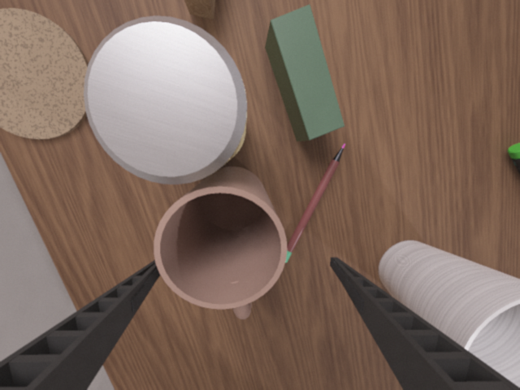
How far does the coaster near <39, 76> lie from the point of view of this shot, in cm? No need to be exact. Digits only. 19
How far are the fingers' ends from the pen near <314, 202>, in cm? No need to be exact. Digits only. 11
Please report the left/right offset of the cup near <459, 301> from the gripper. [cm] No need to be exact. 14 to the right
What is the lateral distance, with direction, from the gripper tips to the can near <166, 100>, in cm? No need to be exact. 3 to the left
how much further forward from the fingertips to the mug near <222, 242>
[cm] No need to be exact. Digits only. 6
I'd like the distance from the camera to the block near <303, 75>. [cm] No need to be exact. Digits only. 16
